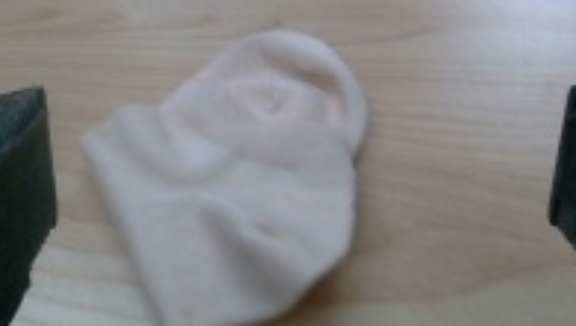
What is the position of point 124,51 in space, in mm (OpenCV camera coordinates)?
(-74, -51, 283)

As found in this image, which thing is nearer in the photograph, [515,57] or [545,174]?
[545,174]

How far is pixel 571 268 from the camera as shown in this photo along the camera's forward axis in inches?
7.48

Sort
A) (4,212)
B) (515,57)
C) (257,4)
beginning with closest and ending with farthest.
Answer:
1. (4,212)
2. (515,57)
3. (257,4)

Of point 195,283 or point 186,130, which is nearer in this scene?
point 195,283

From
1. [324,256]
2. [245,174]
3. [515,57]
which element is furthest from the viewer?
[515,57]

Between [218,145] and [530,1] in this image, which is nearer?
[218,145]

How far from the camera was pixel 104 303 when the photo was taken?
0.666 feet

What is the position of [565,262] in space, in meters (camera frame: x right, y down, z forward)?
(0.079, 0.028, 0.191)

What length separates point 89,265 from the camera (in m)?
0.213

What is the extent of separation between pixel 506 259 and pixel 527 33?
0.103 meters

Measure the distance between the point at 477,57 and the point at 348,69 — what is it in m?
0.050

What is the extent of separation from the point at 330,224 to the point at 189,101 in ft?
0.268

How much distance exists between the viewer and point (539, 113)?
8.93 inches

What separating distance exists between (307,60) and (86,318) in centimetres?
12.1

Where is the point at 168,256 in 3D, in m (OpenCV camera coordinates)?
(-0.037, 0.028, 0.199)

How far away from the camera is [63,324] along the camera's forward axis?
0.658 ft

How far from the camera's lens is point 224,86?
24.7cm

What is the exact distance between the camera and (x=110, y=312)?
0.659ft

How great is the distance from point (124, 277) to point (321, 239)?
0.223 feet

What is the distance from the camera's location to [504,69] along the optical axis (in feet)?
0.796

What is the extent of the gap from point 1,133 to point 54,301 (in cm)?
14.0

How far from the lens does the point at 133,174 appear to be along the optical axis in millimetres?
215
